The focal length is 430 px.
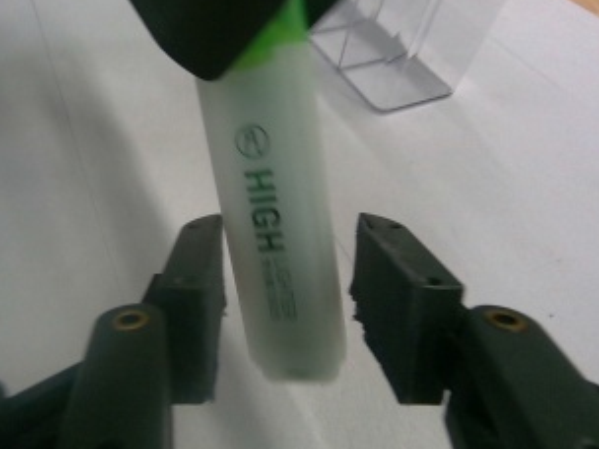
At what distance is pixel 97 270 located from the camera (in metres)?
0.16

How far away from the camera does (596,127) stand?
26.8cm

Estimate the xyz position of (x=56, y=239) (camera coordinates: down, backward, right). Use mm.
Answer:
(6, -168, -102)

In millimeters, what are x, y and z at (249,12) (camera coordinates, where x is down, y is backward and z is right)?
(-37, -75, -9)

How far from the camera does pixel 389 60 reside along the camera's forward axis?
28.1 centimetres

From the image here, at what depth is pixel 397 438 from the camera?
14.6 cm

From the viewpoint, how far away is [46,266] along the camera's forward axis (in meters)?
0.16

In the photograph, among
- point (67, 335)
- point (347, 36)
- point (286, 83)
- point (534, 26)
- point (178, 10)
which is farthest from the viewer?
point (534, 26)

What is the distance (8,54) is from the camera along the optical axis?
233 millimetres

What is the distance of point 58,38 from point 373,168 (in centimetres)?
20.7

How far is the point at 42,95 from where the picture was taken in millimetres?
217

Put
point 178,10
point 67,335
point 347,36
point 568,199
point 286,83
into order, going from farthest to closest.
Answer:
point 347,36 → point 568,199 → point 67,335 → point 286,83 → point 178,10

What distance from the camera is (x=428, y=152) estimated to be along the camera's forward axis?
0.23m

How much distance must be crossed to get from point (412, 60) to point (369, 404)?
21.8cm

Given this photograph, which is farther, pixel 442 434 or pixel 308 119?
pixel 442 434

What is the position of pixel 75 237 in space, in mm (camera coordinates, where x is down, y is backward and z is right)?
(5, -170, -94)

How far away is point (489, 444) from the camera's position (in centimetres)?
6.4

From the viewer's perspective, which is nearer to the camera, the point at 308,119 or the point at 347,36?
the point at 308,119

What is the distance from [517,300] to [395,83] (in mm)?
144

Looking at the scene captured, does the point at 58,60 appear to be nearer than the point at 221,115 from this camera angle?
No

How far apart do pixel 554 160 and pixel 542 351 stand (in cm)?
21.2

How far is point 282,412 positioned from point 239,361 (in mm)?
23

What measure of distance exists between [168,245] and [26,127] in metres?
0.10
